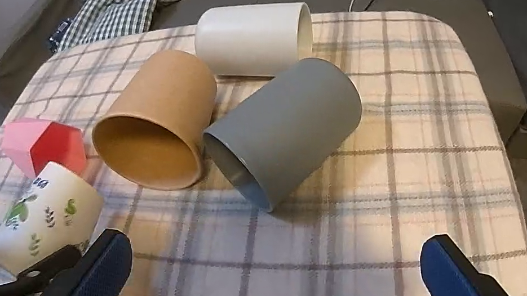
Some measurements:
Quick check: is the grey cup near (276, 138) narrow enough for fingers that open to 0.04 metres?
no

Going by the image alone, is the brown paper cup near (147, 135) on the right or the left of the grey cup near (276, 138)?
left

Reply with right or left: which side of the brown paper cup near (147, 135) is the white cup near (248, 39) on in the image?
right

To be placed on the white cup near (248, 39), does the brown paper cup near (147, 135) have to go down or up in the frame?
up

